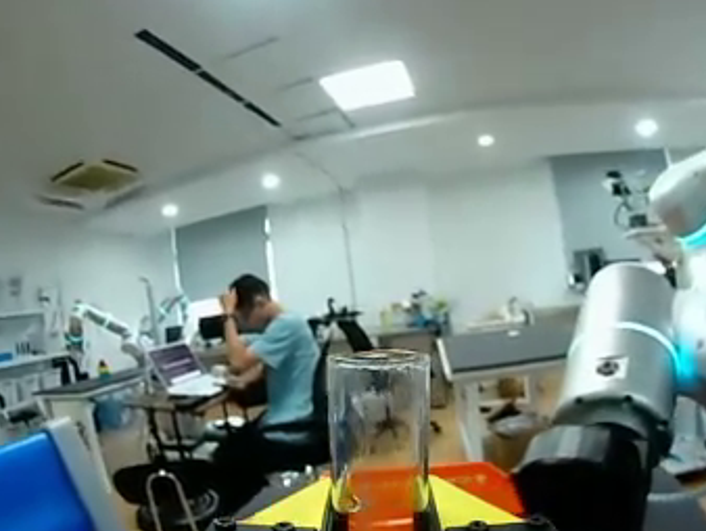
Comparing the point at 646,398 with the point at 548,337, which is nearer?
the point at 646,398

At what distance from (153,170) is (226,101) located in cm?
145.9

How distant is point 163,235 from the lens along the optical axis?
6176mm

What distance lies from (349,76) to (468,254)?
2.899 meters

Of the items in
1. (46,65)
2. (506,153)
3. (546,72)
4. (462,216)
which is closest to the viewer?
(46,65)

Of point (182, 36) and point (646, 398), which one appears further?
point (182, 36)

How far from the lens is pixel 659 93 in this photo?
125.80 inches

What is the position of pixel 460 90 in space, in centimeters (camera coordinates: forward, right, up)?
(334.0, 84.6, 143.4)

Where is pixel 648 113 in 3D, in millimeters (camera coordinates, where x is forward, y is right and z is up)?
(3488, 2846, 1590)

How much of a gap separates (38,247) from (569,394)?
5.249 metres

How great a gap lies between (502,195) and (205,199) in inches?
138.43

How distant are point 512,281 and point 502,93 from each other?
2387 millimetres

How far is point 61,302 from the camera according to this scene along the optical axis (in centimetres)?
419.8

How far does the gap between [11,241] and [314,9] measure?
3.898 meters

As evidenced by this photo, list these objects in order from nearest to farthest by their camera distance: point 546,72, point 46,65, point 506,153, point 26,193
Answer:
point 46,65 < point 546,72 < point 26,193 < point 506,153

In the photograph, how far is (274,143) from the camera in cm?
402.6

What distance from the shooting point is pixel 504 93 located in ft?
11.170

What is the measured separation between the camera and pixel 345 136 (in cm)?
394.1

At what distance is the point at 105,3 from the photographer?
64.00 inches

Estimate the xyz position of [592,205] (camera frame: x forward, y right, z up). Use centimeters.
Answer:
(485.8, 290.0, 79.8)

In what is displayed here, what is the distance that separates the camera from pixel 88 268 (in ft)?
15.462

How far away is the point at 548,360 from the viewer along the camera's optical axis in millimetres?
1627

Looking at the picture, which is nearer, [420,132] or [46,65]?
[46,65]
